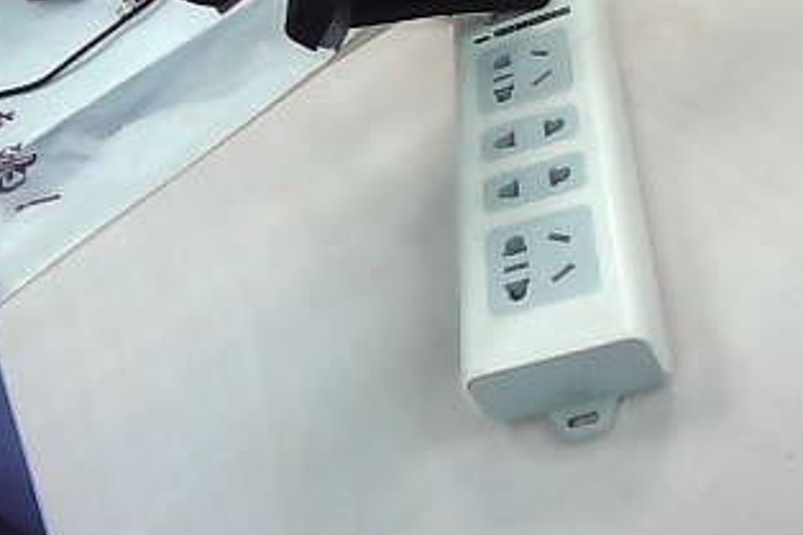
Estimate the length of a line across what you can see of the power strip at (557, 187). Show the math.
Real size ≈ 5.8 cm
Edge pixels: (457, 206), (636, 173)
Size in pixels = √((636 − 457)² + (206 − 173)²) = 182 px
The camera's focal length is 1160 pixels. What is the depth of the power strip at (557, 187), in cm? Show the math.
Depth = focal length × real size ÷ size in pixels = 1160 × 5.8 ÷ 182 = 37.0 cm
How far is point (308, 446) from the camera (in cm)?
38.0
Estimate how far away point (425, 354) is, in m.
0.387
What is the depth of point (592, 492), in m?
0.331
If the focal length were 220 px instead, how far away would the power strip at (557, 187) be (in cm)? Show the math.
Depth = focal length × real size ÷ size in pixels = 220 × 5.8 ÷ 182 = 7.0 cm
